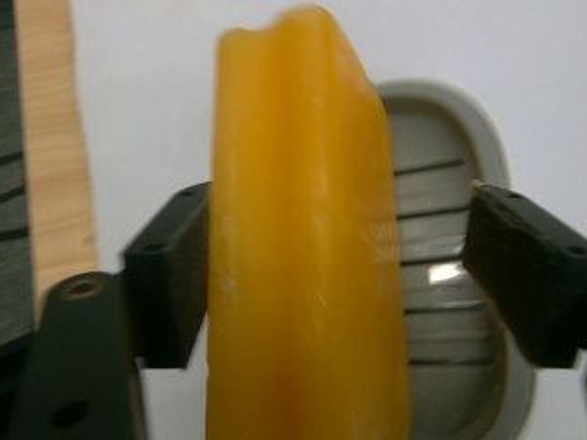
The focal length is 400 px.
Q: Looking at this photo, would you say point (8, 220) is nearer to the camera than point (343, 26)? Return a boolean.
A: false
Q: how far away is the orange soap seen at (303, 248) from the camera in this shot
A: approx. 3.2 inches
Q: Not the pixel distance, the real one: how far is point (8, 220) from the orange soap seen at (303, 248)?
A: approx. 32.9 inches
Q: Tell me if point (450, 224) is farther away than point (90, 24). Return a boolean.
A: false
